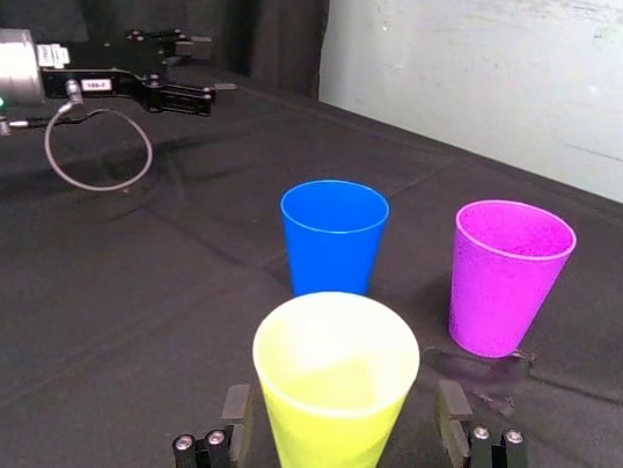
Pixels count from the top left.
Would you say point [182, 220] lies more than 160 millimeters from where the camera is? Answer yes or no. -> yes
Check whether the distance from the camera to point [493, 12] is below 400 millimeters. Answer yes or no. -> no
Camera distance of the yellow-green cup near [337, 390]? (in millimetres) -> From the viewpoint of this photo, the yellow-green cup near [337, 390] is 215 millimeters away.
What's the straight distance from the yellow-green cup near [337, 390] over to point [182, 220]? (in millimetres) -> Between the yellow-green cup near [337, 390] and point [182, 220], the distance is 245 millimeters.
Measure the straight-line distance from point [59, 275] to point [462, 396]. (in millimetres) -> Going straight from point [59, 275] to point [462, 396] covers 299 millimeters.
